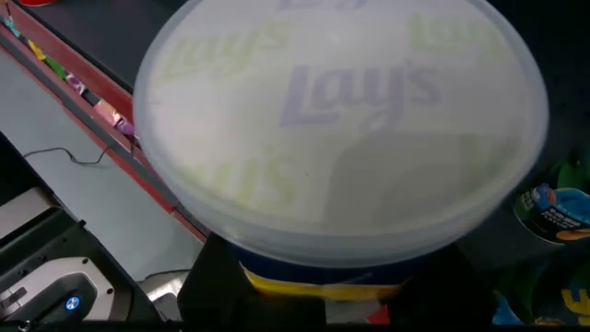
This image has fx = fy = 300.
### The surface at column 59, row 16 is how far from the camera? Use centimetres. Answer in JSON.
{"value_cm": 47.0}

### distance from camera to the surface at column 21, row 262? Use centimetres. Answer in JSON.
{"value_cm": 41.0}

### How far do you reckon the surface at column 126, row 97 is from the surface at column 21, row 262? Use centimetres. Answer in JSON.
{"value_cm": 26.5}

